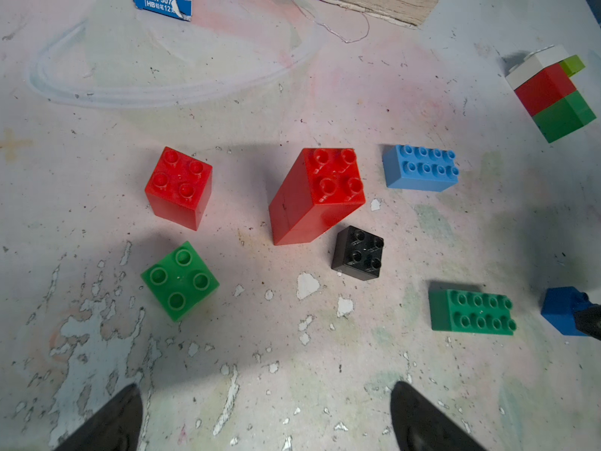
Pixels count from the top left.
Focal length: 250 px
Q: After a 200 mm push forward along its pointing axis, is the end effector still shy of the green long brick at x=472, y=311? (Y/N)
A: N
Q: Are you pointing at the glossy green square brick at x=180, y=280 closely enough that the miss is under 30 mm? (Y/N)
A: N
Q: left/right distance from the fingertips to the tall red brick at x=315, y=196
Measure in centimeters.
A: Should be 2.6 cm to the right.
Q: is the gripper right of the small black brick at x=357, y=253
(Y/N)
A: N
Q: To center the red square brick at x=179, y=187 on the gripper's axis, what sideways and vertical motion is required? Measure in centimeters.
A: To line the gripper up with the red square brick at x=179, y=187 in its own frame, it should move 5.4 cm to the left and 4.5 cm up.
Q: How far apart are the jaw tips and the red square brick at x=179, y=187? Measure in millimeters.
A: About 115 mm from the red square brick at x=179, y=187.
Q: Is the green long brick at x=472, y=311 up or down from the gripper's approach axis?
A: In the gripper's own frame, pointing straight at the green long brick at x=472, y=311 requires the gripper to move down.
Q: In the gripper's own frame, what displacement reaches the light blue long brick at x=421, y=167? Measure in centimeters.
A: Measured from the fingertips in the tool frame, the light blue long brick at x=421, y=167 lies 13.9 cm to the right, 4.1 cm up and 16.8 cm forward.
